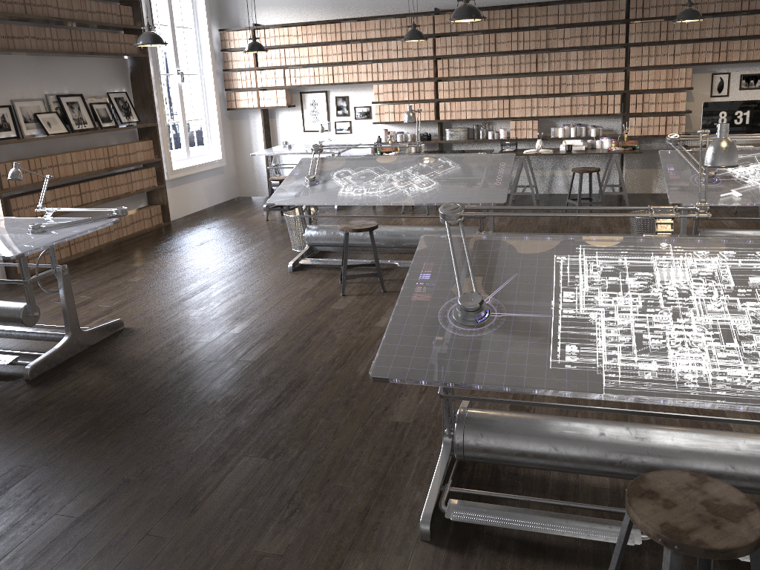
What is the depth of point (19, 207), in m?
6.224
